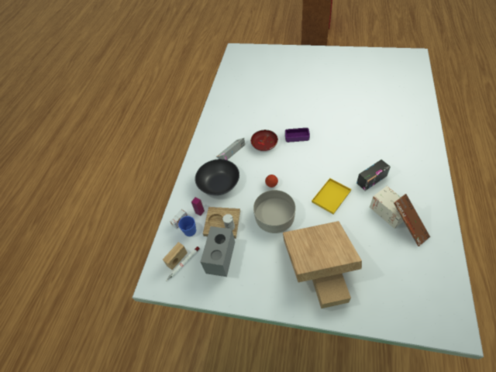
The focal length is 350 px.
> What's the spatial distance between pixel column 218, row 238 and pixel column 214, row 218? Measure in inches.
Roughly 4.2 inches
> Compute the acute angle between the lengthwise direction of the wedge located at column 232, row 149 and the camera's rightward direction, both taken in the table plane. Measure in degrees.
Roughly 47°
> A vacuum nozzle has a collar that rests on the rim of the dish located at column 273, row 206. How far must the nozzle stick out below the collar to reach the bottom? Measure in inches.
Roughly 1.6 inches
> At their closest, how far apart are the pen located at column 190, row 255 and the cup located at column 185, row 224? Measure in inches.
Roughly 1.5 inches
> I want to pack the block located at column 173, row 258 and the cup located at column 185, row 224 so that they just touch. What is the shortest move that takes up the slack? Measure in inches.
Roughly 1.4 inches
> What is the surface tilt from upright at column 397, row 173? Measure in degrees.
Roughly 90°
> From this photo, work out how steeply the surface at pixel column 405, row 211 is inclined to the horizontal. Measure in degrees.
Roughly 39°
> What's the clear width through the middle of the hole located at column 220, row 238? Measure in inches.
Roughly 1.1 inches
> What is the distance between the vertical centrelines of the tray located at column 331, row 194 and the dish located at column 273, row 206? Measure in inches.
Roughly 7.0 inches
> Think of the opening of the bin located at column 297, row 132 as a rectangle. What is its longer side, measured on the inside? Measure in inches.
Roughly 2.9 inches
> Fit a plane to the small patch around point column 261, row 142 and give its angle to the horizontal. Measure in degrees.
Roughly 0°
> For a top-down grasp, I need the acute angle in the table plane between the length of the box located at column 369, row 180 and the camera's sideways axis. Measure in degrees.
Roughly 34°
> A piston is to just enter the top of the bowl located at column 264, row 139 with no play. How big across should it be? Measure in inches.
Roughly 3.5 inches
